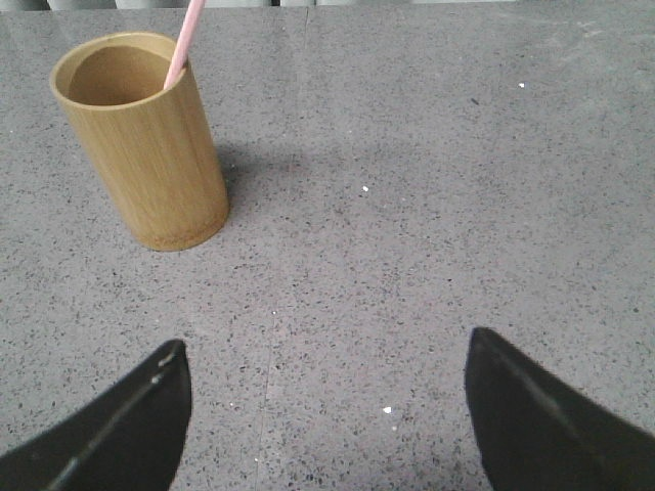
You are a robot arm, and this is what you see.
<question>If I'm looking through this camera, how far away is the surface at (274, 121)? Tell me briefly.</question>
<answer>Measured from the camera, the surface at (274, 121) is 0.467 m away.</answer>
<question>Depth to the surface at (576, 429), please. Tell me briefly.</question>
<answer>The surface at (576, 429) lies at roughly 0.073 m from the camera.</answer>
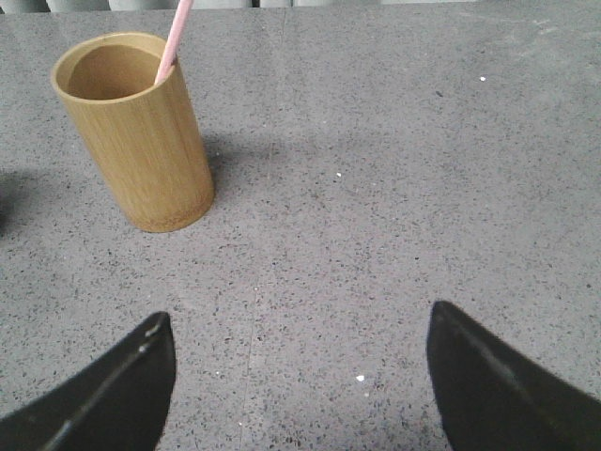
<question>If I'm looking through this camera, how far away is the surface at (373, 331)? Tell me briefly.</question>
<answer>Measured from the camera, the surface at (373, 331) is 0.313 m away.</answer>
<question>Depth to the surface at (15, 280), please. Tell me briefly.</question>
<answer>The surface at (15, 280) lies at roughly 0.351 m from the camera.</answer>
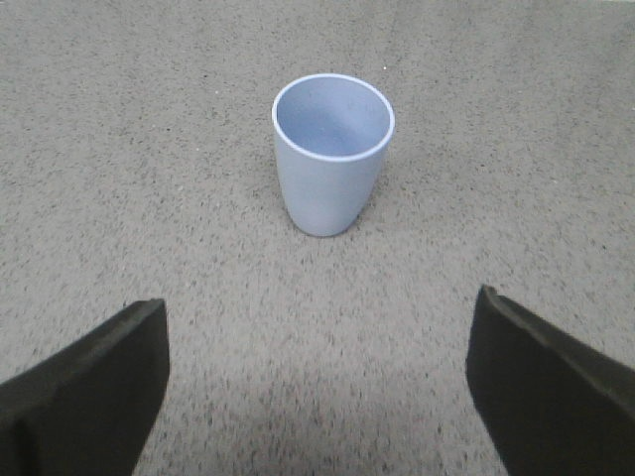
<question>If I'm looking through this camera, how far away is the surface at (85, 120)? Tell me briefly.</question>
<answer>Measured from the camera, the surface at (85, 120) is 0.434 m away.</answer>
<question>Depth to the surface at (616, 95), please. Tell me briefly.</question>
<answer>The surface at (616, 95) lies at roughly 0.504 m from the camera.</answer>
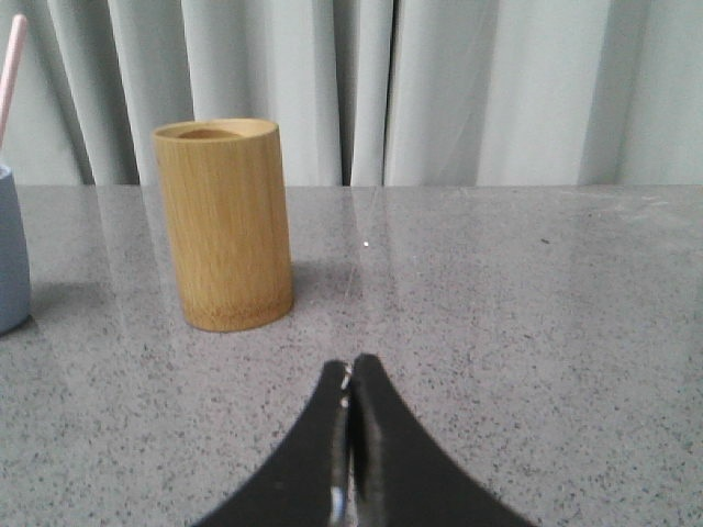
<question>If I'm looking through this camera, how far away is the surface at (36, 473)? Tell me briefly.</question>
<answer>Measured from the camera, the surface at (36, 473) is 0.248 m away.</answer>
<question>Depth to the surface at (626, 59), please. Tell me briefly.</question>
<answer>The surface at (626, 59) lies at roughly 0.617 m from the camera.</answer>
